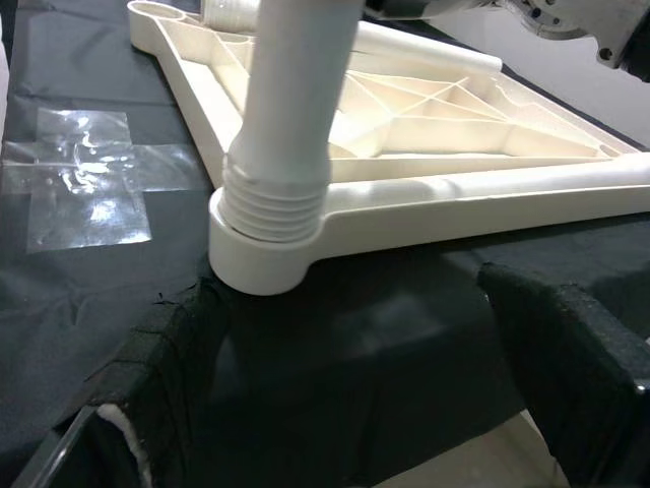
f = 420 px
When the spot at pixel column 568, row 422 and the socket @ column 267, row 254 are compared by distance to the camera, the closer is the spot at pixel column 568, row 422.
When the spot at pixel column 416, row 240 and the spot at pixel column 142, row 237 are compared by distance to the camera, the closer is the spot at pixel column 142, row 237.
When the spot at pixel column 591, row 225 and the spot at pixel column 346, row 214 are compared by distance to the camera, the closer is the spot at pixel column 346, row 214.
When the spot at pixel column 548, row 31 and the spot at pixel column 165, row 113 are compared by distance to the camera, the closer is the spot at pixel column 548, row 31.
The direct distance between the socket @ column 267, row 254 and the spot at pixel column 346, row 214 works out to 2.0 inches.
